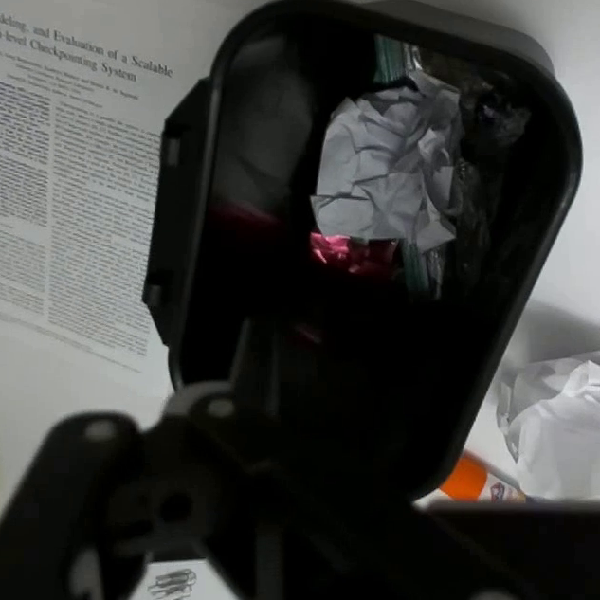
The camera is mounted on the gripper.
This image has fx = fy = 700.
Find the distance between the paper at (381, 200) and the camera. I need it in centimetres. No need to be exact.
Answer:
Close to 38 centimetres.
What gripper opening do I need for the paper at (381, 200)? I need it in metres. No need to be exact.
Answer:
I'd say 0.07 metres.
